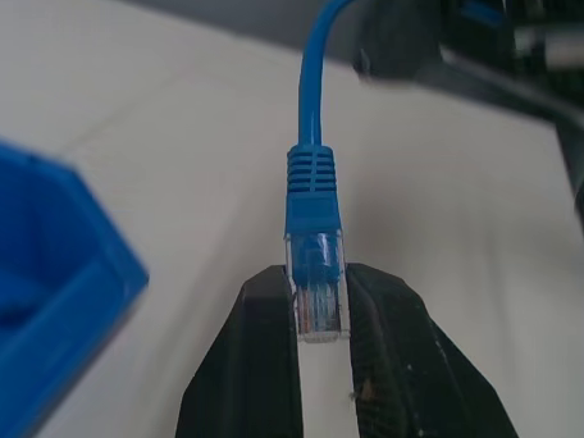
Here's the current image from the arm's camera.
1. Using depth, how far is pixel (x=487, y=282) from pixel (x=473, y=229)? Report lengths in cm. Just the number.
6.8
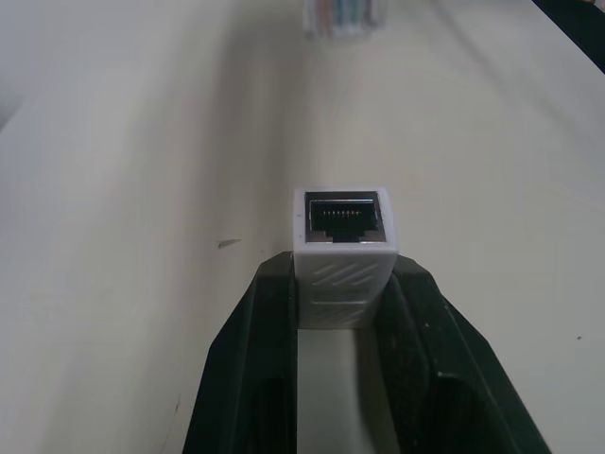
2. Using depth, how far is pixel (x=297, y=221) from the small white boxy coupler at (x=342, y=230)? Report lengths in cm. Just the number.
0.9
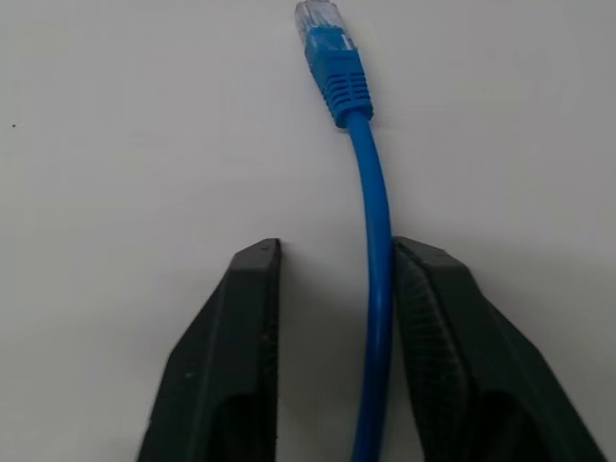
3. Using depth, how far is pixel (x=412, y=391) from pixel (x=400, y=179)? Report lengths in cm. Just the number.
4.8
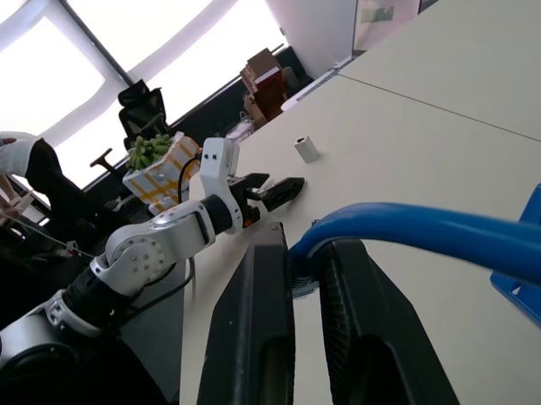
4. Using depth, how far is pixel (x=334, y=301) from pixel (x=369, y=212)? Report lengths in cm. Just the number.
2.1
